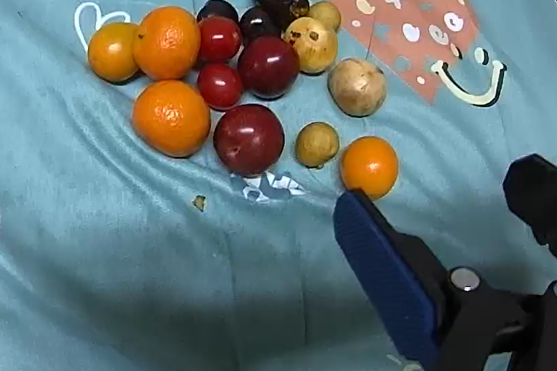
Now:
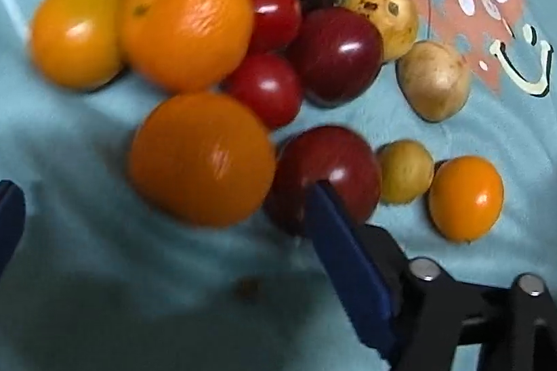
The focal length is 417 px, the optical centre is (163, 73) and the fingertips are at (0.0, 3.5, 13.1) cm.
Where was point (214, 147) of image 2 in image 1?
[169, 108]
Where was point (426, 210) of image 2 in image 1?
[339, 174]
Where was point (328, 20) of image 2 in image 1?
[262, 43]
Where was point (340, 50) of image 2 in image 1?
[267, 62]
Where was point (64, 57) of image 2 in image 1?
[105, 63]
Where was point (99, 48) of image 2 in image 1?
[123, 58]
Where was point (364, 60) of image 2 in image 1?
[282, 69]
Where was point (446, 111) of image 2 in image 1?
[359, 107]
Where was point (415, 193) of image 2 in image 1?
[322, 157]
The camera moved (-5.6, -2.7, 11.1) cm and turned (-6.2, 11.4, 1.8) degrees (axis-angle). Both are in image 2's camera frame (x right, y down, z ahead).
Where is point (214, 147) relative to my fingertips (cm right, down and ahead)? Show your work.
Match in image 1: (169, 108)
Lens distortion: small
Without the rotation = (169, 108) rotated by (6.2, -11.4, -1.8) degrees = (86, 64)
Shift in x = 86 − 214 = -128 px
Pixels from centre = 86 − 163 = -77 px
Depth = (focal length × move right − pixels from centre × move ahead) / shift = (417 × (-5.6) − (-77) × 11.1) / (-128) = (-2335.2 − (-854.7)) / (-128) = -1480.5 / (-128) = 11.6 cm
Right of the camera = (x − centre x) × depth / focal length = (214 − 163) × 11.6 / 417 = 1.4 cm
Down from the camera = (y − centre y) × depth / focal length = (147 − 73) × 11.6 / 417 = 2.1 cm
Offset = (right, down, depth) − fingertips = (1.4, 2.1, 11.6) − (0.0, 3.5, 13.1) = (1.4, -1.4, -1.5) cm
Is that point where the fingertips would close? maybe
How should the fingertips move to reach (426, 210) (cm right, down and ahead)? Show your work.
Match in image 1: (339, 174)
Lens distortion: too large to triangulate
Estimated depth ≈ 15.3 cm
Right of the camera ≈ 11.8 cm
Down from the camera ≈ 6.2 cm
Offset = (right, down, depth) − fingertips = (11.8, 6.2, 15.3) − (0.0, 3.5, 13.1) = (11.8, 2.7, 2.2) cm
Is that point where the fingertips would close? no
